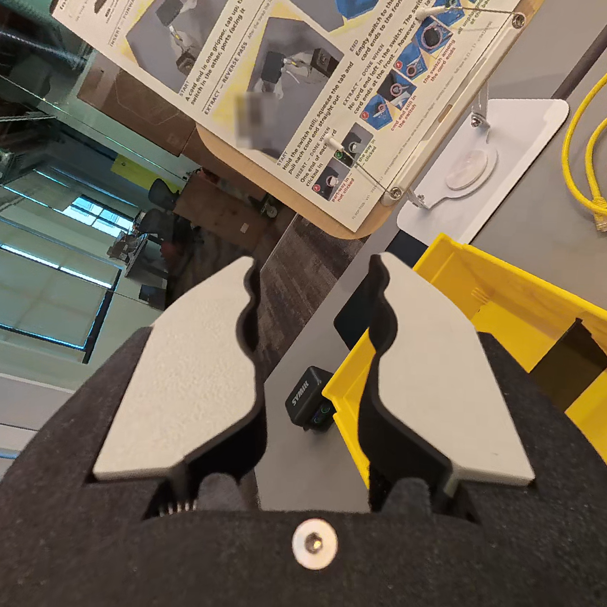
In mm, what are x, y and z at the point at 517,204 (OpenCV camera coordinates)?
(252, -118, 418)

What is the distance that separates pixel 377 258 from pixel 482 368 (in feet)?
0.179

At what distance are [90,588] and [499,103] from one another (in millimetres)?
632

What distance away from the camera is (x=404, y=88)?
36.0 cm

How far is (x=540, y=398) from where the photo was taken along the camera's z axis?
7.4 cm

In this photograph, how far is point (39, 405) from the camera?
9.424 feet

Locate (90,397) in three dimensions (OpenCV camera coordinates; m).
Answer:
(-0.042, 0.018, 0.077)

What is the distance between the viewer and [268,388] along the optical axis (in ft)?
2.345

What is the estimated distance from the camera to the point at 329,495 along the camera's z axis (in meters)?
0.484

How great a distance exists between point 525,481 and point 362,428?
0.103 feet

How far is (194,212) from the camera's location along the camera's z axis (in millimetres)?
3176

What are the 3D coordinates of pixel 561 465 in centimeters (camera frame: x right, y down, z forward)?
(4.4, 2.7, 6.3)

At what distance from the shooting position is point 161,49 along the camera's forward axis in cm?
36.7

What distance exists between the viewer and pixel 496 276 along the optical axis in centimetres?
32.2

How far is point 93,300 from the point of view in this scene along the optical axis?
488.0 cm
